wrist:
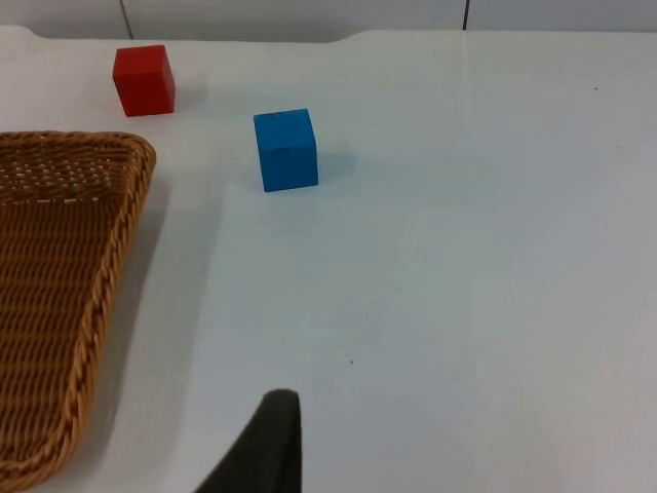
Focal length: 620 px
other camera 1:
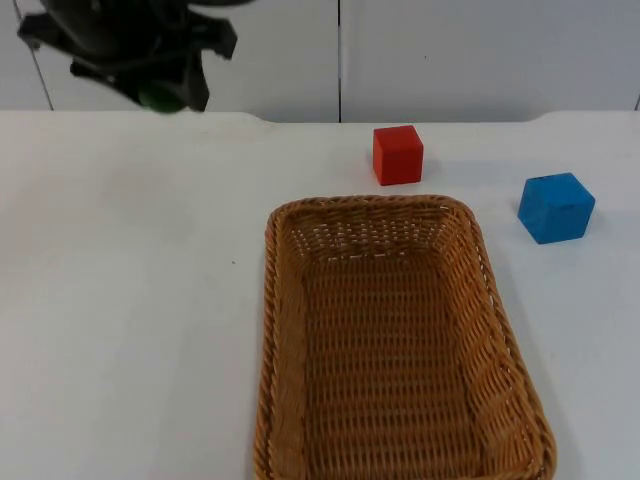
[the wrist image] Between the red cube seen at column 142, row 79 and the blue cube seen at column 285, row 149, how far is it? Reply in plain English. I get 18.9 cm.
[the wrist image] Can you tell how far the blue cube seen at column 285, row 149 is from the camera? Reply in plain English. That's 52.5 cm.
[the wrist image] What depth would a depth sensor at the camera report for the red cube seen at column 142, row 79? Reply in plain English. 61.3 cm from the camera.
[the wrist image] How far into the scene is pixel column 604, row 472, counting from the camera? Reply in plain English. Roughly 39.2 cm from the viewpoint.
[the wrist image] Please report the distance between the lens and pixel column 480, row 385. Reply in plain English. That's 43.3 cm.
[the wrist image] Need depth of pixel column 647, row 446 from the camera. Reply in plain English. It's 40.2 cm away.
